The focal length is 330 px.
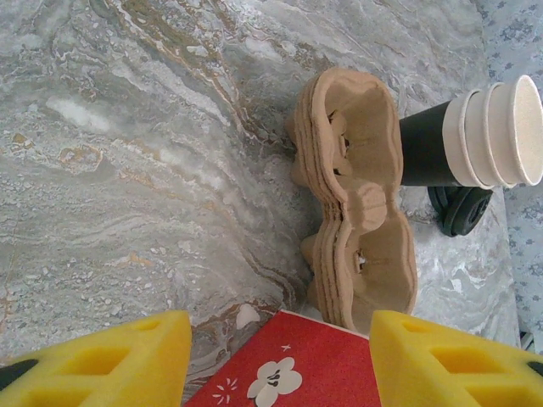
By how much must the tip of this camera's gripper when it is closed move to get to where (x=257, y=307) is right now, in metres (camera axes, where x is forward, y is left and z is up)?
(0.173, 0.016, -0.048)

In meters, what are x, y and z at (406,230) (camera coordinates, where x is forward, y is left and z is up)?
(0.293, -0.116, -0.023)

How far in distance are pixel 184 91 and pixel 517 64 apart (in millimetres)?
683

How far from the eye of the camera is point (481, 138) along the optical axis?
0.255 meters

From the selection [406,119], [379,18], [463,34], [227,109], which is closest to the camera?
[227,109]

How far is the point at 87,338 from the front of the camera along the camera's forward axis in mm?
72

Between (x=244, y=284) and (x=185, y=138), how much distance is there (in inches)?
4.67

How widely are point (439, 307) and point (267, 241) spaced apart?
0.996 feet

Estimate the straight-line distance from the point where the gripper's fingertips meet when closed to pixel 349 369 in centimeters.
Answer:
12.3

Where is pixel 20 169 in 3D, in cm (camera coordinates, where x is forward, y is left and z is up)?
(17.7, 13.7, 1.9)

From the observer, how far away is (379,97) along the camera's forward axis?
284 millimetres

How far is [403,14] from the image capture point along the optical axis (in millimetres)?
428

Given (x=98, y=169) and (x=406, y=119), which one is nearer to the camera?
(x=98, y=169)

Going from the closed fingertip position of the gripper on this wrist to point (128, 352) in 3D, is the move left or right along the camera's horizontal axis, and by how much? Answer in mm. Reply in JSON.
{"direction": "left", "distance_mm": 32}

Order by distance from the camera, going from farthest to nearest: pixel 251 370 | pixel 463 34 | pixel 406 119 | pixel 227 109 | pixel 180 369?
pixel 463 34 → pixel 406 119 → pixel 227 109 → pixel 251 370 → pixel 180 369

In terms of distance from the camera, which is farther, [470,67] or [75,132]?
[470,67]

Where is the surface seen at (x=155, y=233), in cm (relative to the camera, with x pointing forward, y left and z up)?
(22.0, 7.9, -2.0)

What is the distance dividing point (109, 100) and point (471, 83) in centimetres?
56.8

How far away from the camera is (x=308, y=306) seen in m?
0.299

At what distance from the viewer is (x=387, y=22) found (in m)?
0.404

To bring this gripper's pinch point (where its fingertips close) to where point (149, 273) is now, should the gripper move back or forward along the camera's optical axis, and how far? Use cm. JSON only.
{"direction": "forward", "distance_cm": 12.3}

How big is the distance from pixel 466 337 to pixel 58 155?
0.210m

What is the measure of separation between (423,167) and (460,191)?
15.5 centimetres

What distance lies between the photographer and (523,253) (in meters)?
0.669

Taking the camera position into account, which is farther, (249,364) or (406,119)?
(406,119)

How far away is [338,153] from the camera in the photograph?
303 millimetres

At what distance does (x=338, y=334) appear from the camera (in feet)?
0.728
